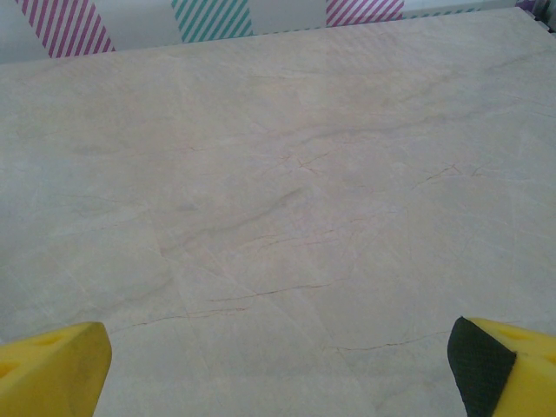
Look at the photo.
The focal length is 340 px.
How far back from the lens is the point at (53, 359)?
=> Its depth is about 72 mm.
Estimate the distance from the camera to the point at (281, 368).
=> The point at (281, 368) sits about 154 mm away.
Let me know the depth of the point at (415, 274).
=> It's 176 mm away.
